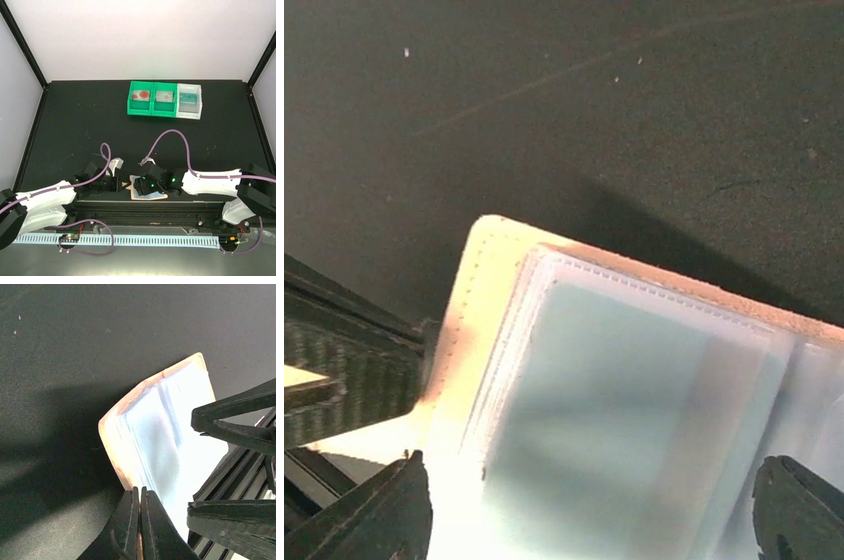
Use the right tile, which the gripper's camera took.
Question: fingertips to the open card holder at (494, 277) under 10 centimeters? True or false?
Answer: true

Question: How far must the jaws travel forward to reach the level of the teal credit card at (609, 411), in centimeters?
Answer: Still 1.9 centimeters.

